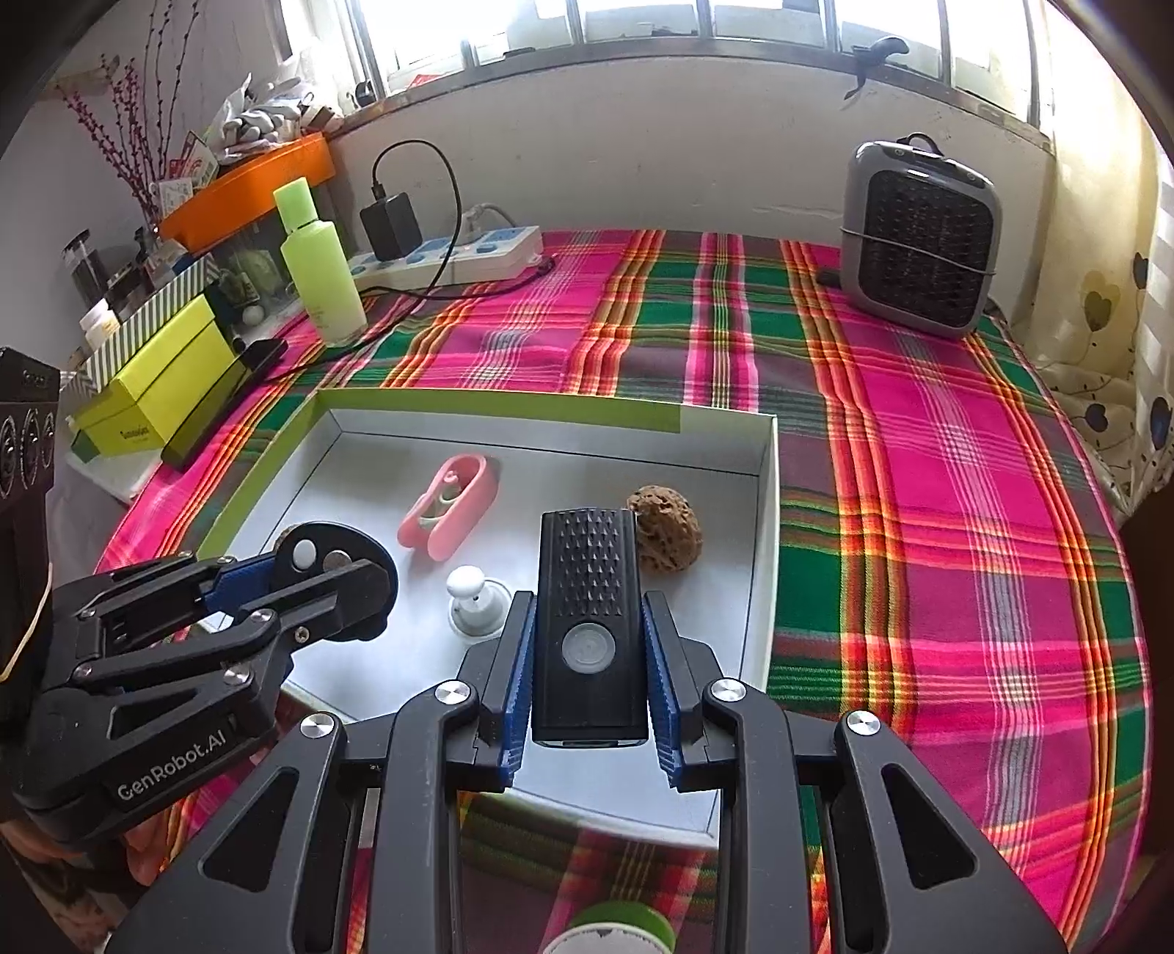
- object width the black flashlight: 0.026 m
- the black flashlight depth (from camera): 0.108 m
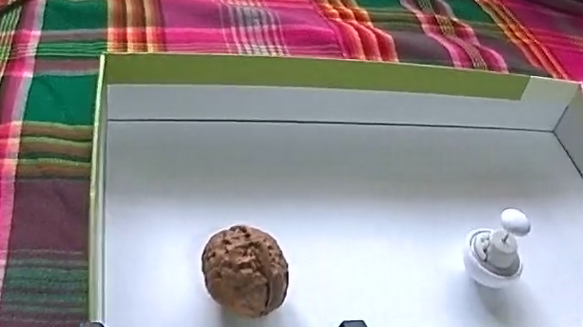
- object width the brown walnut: 0.027 m
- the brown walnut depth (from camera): 0.175 m
